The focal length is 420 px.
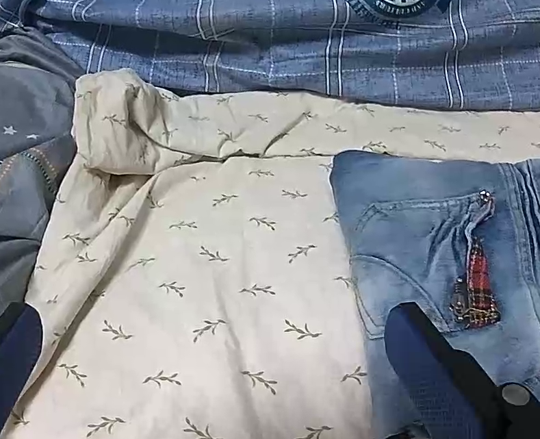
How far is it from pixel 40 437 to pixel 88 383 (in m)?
0.056

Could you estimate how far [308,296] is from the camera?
1.051 ft

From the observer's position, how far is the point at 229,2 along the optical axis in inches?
17.55

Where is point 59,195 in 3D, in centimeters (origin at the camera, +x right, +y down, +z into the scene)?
(-20.3, -2.1, 37.3)

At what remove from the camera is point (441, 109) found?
49.5cm

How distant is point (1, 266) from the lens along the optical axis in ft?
1.010

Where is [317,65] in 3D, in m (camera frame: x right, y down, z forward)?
(0.062, -0.184, 0.485)

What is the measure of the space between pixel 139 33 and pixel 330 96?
0.834 ft

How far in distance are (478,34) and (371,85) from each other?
161mm

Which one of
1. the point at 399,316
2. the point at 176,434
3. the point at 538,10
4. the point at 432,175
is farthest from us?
the point at 538,10

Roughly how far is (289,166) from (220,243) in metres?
0.131

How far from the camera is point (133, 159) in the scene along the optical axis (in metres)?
0.408

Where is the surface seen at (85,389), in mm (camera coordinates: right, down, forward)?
(-129, 126, 266)

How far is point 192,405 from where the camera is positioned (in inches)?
10.28

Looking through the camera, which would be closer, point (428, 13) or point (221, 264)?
point (221, 264)

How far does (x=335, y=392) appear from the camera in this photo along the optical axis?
263 mm

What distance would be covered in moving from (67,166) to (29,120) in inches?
3.95

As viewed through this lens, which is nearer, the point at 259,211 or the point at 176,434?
the point at 176,434

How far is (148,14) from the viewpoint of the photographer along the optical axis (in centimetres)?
43.7

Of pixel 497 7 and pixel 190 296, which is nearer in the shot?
pixel 190 296

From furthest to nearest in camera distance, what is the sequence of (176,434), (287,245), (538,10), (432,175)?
(538,10) > (287,245) > (432,175) > (176,434)

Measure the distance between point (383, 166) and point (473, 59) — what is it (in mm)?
279

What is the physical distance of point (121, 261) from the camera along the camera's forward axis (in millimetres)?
361
